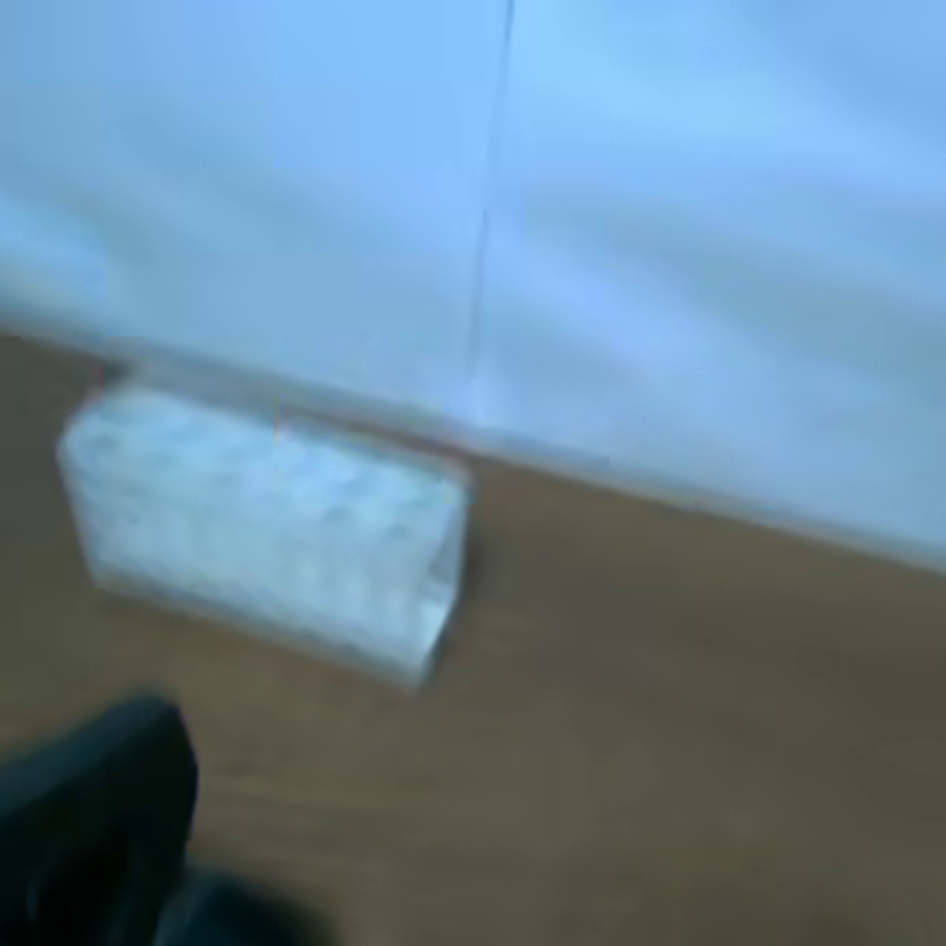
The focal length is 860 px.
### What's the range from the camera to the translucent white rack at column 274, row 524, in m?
0.395 metres

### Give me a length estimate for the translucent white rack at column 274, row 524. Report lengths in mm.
192 millimetres

